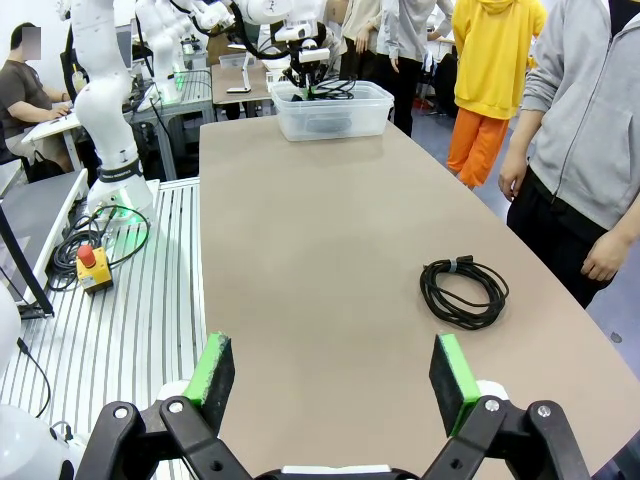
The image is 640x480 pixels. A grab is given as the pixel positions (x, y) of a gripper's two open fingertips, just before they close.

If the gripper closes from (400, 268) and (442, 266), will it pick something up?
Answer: No

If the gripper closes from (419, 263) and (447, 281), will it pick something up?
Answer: Yes

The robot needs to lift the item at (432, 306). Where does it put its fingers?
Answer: [[416, 304], [468, 296]]

